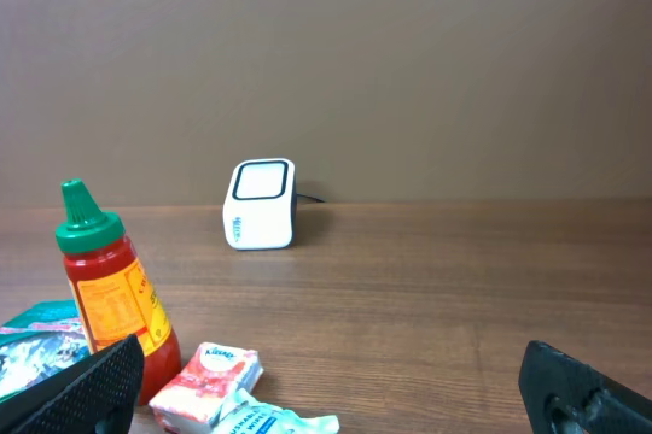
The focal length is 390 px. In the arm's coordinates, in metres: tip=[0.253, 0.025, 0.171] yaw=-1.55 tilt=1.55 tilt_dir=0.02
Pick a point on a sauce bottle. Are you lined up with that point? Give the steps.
Sauce bottle: at (116, 300)
Going straight down, the gripper lands: below the picture
Error right in the picture ~ -0.154 m
Error up in the picture ~ 0.143 m
Picture right, in the arm's axes = (cos(yaw), sin(yaw)) = (cos(-1.55), sin(-1.55)) = (0.021, -1.000)
Picture up, in the arm's axes = (-sin(yaw), cos(yaw)) = (1.000, 0.021)
Move = error right * picture right + error up * picture up = -0.154 * (0.021, -1.000) + 0.143 * (1.000, 0.021) = (0.140, 0.157) m
New position = tip + move = (0.253, 0.025) + (0.140, 0.157) = (0.393, 0.182) m
Length of the move = sqrt(0.140**2 + 0.157**2) = 0.210 m
Lined up (within 0.02 m)? 0.210 >= 0.02, so no
